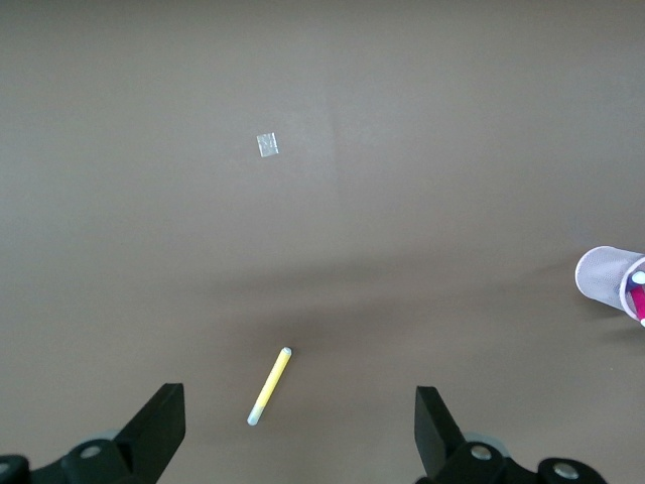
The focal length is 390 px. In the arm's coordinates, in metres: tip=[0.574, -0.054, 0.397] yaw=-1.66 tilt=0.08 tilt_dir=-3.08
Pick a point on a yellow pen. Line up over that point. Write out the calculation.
Yellow pen: at (271, 386)
Going straight down, the gripper lands at: (315, 243)
Offset right in the picture ≈ -0.070 m
Offset up in the picture ≈ -0.213 m
Picture right, in the arm's axes = (cos(yaw), sin(yaw)) = (cos(-1.66), sin(-1.66)) = (-0.089, -0.996)
Picture up, in the arm's axes = (-sin(yaw), cos(yaw)) = (0.996, -0.089)
Move = offset right × picture right + offset up × picture up = -0.070 × (-0.089, -0.996) + (-0.213) × (0.996, -0.089) = (-0.206, 0.089) m
New position = tip + move = (0.574, -0.054) + (-0.206, 0.089) = (0.368, 0.035) m
Distance to move = √((-0.206)² + 0.089²) = 0.224 m
Lined up already (within 0.02 m)? 0.224 ≥ 0.02, so no
